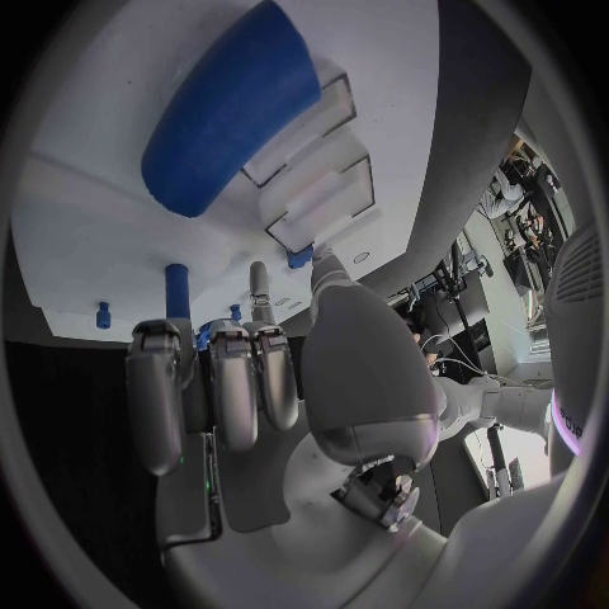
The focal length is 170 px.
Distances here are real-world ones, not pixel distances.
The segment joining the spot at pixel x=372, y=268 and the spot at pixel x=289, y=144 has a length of 24cm.
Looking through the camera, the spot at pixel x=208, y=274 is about 13cm away.
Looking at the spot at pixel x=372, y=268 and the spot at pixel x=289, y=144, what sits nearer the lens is the spot at pixel x=289, y=144.
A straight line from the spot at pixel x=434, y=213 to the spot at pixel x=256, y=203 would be 24cm long.
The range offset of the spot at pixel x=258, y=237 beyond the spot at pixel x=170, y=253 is 4cm.
